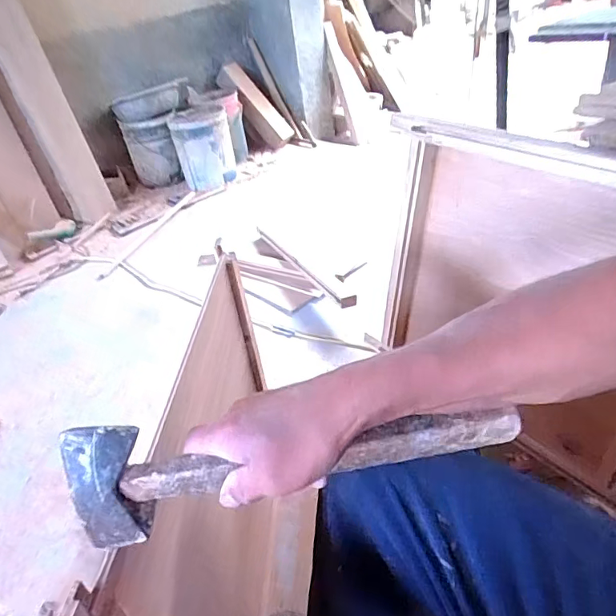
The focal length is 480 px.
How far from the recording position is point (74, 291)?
5.828ft

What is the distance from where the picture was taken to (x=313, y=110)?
2.632 m

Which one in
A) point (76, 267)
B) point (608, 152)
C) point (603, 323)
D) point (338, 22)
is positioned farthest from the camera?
point (338, 22)

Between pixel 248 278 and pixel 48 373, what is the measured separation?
0.683 meters

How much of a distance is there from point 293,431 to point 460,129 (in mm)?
712

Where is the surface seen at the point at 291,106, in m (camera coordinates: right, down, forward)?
(-0.093, -1.102, 2.647)

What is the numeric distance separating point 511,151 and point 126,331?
123.9cm

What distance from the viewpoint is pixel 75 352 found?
59.30 inches

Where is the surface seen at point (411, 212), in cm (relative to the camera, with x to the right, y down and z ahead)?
(22.0, -20.3, 102.5)

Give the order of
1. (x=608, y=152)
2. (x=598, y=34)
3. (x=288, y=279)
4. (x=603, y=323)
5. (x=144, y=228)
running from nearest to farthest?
1. (x=603, y=323)
2. (x=608, y=152)
3. (x=598, y=34)
4. (x=288, y=279)
5. (x=144, y=228)

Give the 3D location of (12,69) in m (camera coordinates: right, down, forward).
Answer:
(-1.183, -0.954, 1.934)

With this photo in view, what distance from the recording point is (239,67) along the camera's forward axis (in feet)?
8.518

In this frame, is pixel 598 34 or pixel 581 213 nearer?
pixel 581 213

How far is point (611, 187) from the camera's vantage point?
0.698m

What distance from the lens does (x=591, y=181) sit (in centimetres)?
71.4

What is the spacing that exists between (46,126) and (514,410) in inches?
90.17

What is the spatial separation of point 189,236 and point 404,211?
1283 millimetres

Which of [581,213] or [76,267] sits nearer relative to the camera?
[581,213]

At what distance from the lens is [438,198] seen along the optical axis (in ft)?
3.133

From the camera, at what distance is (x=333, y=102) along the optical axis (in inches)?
106.71

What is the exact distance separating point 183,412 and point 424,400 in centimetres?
52.6

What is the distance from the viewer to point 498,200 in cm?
84.1

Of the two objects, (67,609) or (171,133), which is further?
(171,133)
